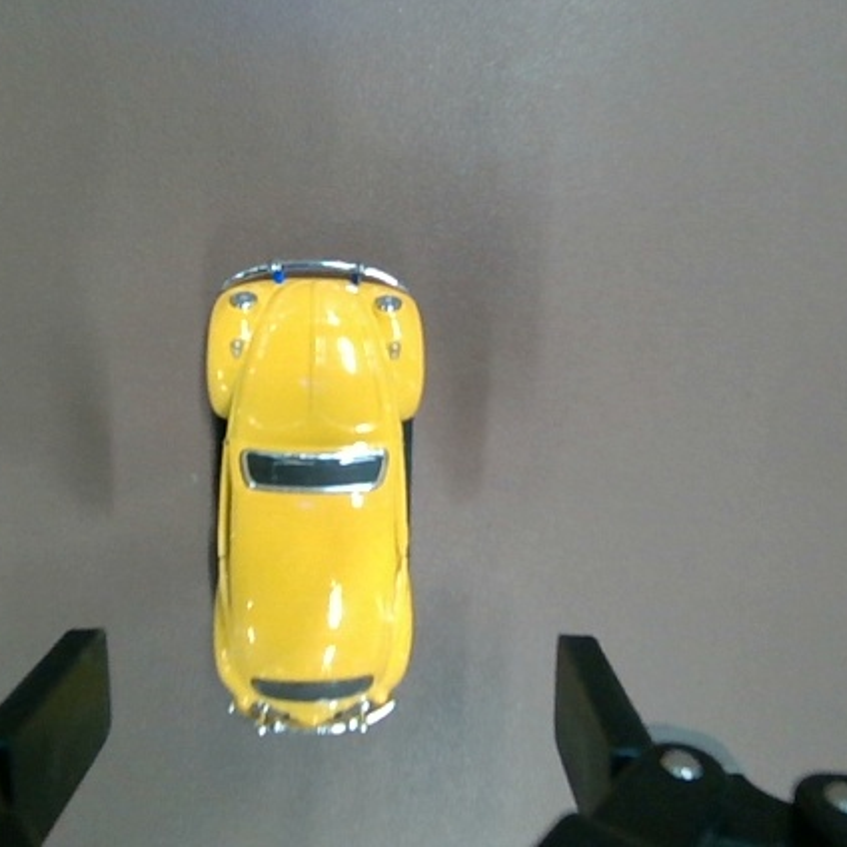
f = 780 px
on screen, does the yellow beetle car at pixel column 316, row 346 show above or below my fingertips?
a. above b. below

a

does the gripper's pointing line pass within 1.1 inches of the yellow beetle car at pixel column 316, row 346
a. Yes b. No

b

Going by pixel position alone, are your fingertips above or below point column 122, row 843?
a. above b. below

a

